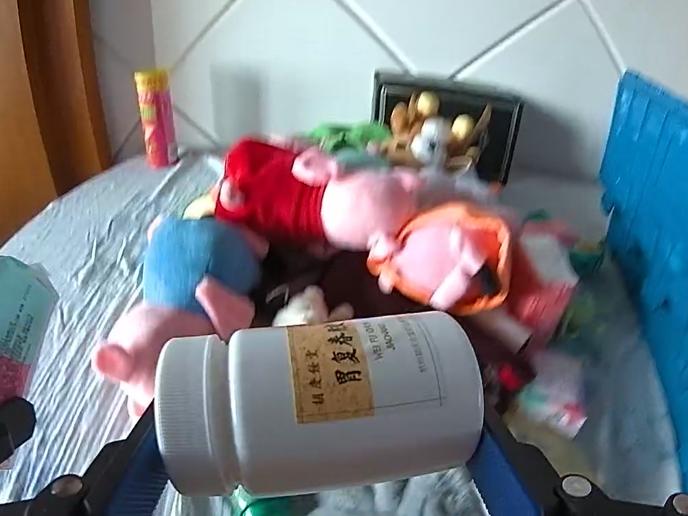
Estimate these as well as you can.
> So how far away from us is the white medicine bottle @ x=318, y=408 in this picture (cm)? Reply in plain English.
Relative to the camera, the white medicine bottle @ x=318, y=408 sits at a depth of 8.4 cm.
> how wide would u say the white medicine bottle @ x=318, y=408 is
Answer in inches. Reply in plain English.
A gripper closing on the white medicine bottle @ x=318, y=408 needs an opening of about 1.5 in.
